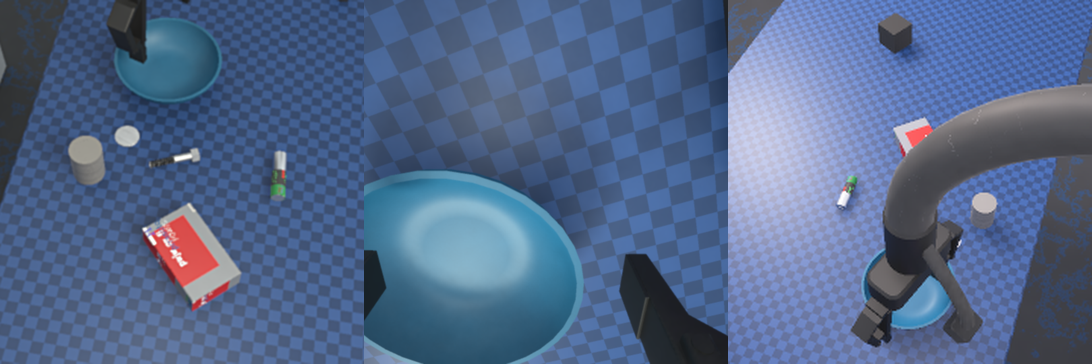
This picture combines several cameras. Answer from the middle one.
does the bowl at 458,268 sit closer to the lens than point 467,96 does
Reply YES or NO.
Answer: NO
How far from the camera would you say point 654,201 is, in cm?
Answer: I'd estimate 13.5 cm.
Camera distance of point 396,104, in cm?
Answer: Around 11.2 cm.
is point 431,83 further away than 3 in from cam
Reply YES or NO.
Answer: YES
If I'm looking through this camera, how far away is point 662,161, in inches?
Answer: Maybe 5.0 in.
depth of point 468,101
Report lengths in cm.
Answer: Approximately 11.3 cm.
